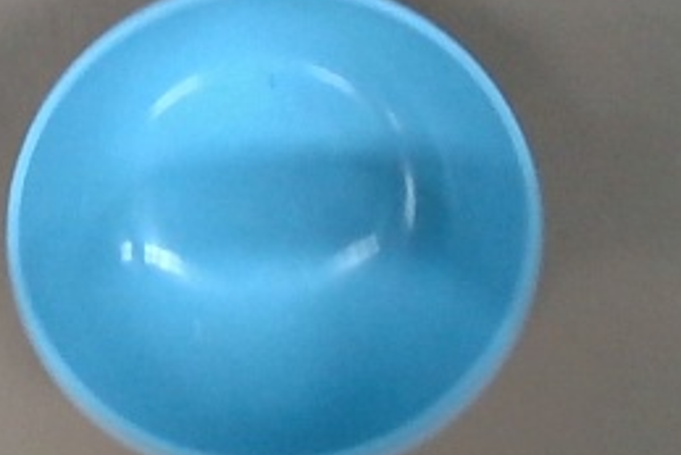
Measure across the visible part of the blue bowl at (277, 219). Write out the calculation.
Actual size ≈ 13.9 cm
Edges: (9, 230), (540, 230)
Size in pixels = 540 − 9 = 531 px
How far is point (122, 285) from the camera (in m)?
0.30
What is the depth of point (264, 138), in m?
0.30
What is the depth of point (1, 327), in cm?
32.2
